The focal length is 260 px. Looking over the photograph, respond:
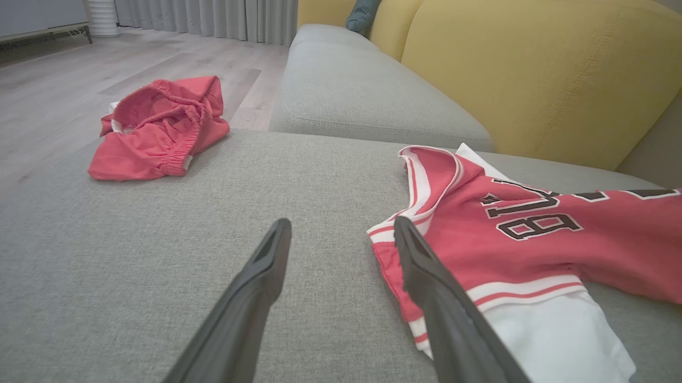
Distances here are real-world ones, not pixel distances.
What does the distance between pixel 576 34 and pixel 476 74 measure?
30.9 cm

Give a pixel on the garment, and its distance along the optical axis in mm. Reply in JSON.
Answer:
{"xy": [533, 234], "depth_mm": 237}

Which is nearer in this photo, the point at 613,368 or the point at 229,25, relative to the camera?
the point at 613,368

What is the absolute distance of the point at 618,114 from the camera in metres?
0.546

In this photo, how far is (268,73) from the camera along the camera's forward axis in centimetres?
210.3

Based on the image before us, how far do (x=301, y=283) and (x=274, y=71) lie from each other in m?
2.387

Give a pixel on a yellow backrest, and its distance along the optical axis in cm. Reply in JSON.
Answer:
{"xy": [533, 69], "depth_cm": 60.5}

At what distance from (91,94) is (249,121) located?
85.5 centimetres

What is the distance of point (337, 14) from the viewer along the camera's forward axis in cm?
230.0

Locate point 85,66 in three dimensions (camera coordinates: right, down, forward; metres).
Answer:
(-1.687, -0.906, 1.621)

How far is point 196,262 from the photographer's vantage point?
0.615ft

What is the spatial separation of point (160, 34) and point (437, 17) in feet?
10.100

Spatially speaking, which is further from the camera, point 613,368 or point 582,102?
point 582,102

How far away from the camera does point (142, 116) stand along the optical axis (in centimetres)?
29.8

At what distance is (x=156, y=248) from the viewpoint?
19.2 cm

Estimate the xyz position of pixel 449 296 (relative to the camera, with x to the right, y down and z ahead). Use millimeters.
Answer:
(29, 25, 70)

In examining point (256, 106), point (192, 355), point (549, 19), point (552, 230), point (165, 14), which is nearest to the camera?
point (192, 355)

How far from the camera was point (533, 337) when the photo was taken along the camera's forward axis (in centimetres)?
17.1

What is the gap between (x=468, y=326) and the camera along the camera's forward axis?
2.43 inches
